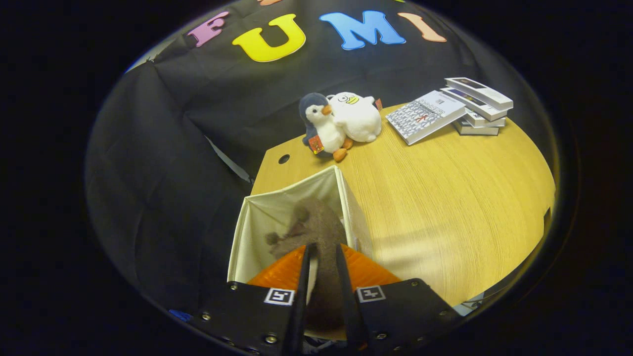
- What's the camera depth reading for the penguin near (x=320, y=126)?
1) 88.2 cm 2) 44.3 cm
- 2
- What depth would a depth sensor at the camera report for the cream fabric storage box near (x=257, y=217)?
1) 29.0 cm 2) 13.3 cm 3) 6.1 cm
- 1
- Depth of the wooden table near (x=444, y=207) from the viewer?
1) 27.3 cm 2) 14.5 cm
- 1
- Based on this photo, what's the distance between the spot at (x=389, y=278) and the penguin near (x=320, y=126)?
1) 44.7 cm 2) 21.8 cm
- 1
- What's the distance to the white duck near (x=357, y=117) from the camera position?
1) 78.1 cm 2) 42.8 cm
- 2
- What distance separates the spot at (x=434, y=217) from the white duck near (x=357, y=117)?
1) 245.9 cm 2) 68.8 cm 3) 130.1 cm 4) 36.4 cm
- 4
